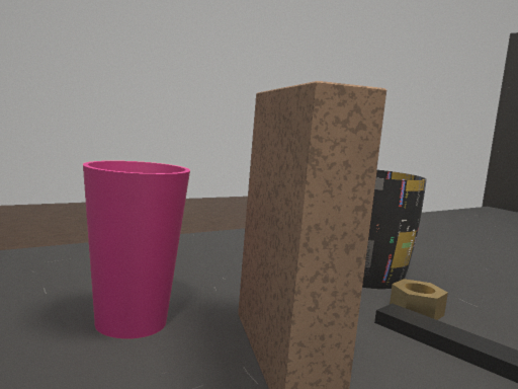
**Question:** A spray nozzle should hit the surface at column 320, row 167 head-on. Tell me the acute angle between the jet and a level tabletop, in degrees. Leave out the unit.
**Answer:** 0

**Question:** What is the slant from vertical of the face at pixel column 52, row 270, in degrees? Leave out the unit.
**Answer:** 90

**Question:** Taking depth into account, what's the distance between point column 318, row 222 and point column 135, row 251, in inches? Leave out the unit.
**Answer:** 5.0

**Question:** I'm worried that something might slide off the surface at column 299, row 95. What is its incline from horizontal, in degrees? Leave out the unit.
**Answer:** 90

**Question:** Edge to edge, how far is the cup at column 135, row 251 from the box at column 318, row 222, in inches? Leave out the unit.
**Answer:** 1.7

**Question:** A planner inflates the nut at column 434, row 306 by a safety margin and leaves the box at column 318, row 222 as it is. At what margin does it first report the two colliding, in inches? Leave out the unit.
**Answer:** 3.9

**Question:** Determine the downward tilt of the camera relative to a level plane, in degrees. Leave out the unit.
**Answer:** 9

